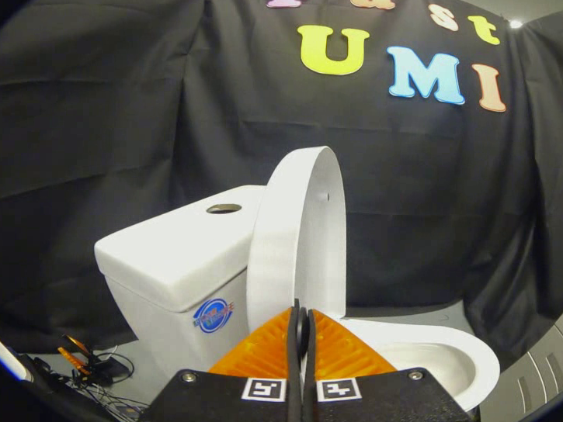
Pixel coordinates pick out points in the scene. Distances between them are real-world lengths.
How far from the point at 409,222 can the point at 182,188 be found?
3.321ft

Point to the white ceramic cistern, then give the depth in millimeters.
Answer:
(177, 259), 191 millimeters

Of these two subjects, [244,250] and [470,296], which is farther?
[470,296]

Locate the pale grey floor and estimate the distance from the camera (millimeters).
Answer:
[425,315], 1161 millimeters

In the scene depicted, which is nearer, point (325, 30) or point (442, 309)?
point (325, 30)

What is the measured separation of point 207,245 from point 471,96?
119.7 cm

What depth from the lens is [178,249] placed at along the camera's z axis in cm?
21.0

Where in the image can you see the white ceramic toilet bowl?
(448, 359)

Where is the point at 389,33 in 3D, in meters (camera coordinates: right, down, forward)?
(0.447, -0.892, 0.740)

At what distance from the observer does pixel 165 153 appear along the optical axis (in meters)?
0.920

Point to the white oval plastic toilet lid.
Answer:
(300, 234)

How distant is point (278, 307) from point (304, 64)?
1.042 meters

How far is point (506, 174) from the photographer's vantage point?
2.575 feet

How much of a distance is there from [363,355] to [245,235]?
0.183 metres

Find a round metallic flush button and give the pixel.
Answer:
[224, 208]

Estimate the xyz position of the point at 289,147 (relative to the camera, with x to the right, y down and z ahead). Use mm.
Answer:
(28, -294, 974)

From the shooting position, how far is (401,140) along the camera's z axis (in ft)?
2.905

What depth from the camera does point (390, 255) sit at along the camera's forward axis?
3.461 ft

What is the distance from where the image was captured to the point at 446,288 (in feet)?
3.581

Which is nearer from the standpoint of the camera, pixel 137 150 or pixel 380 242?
pixel 137 150

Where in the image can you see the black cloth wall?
(74, 149)

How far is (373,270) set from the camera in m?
1.095

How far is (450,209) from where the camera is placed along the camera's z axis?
3.070 feet
